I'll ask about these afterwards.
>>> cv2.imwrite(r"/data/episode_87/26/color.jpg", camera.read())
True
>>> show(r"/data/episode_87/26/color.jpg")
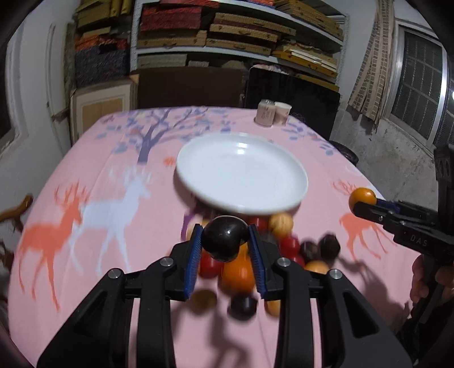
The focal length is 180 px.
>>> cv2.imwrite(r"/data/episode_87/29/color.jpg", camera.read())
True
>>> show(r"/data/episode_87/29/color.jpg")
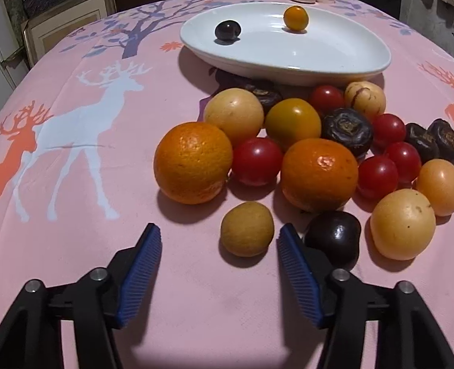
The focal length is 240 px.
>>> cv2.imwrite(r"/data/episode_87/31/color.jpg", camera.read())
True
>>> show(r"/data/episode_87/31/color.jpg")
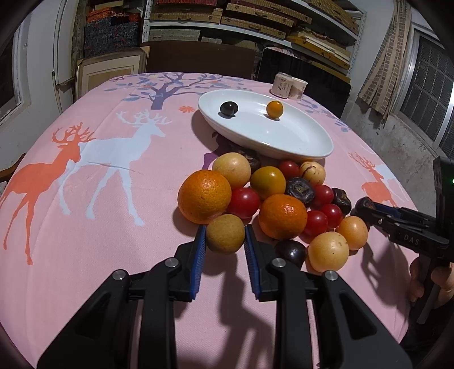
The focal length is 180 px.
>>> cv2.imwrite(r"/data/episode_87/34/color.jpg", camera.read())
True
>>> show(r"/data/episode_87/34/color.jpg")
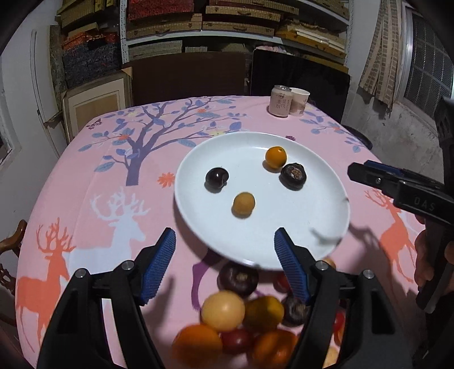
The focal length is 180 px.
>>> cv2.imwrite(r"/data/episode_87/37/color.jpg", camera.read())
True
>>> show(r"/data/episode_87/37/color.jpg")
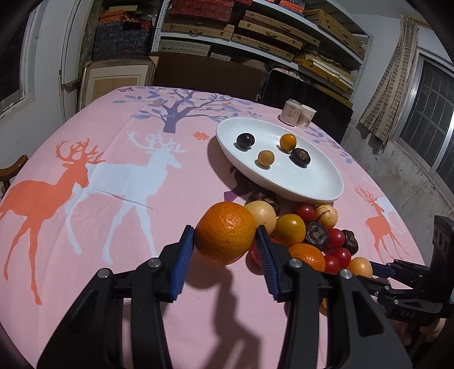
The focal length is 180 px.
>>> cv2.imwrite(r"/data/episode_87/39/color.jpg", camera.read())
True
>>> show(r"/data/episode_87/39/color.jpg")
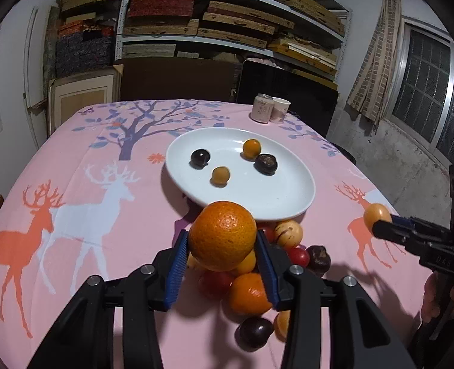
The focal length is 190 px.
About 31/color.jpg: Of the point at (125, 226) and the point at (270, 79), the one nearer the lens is the point at (125, 226).
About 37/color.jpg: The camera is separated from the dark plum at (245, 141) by 29.4 centimetres.
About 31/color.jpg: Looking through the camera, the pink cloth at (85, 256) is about 10.3 centimetres away.
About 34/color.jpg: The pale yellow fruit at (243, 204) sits 21.3 centimetres from the camera.
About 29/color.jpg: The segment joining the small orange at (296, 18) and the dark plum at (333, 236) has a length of 30.1 centimetres.
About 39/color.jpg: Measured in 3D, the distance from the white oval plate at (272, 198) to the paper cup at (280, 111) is 41.7 centimetres.
